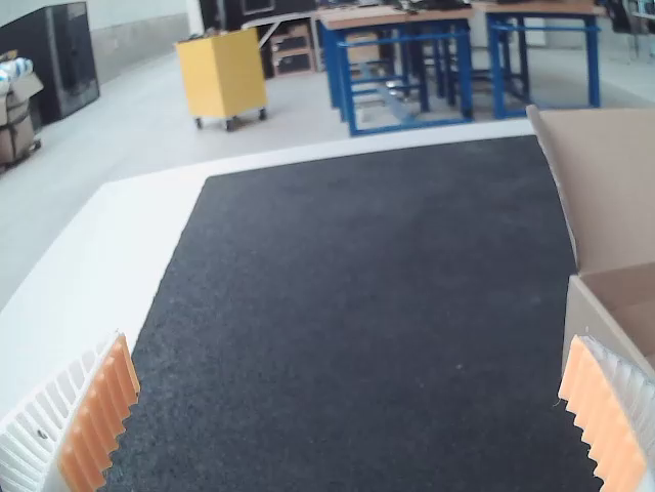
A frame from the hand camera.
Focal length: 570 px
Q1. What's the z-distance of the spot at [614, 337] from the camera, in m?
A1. 0.285 meters.

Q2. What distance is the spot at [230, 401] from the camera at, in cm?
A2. 41.9 centimeters.

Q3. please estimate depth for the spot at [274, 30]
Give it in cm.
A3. 732.3 centimeters.

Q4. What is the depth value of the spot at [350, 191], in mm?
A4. 799 millimeters.

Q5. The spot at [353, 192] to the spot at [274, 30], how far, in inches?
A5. 287.5 inches.

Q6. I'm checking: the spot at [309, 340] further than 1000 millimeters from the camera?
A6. Nope.

